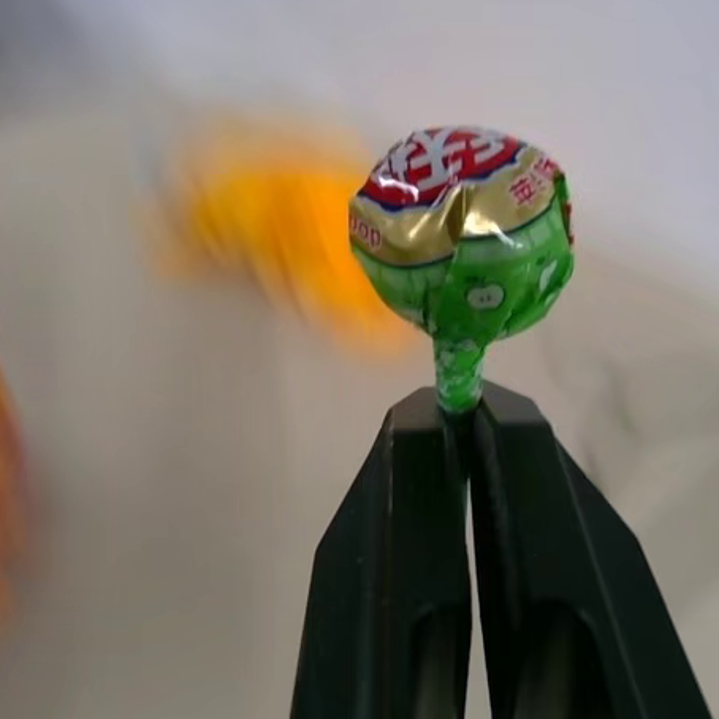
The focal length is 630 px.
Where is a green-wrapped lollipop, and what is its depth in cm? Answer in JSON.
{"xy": [464, 238], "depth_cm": 7.4}
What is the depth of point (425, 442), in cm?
7.8
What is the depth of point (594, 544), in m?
0.064
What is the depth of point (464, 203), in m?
0.076
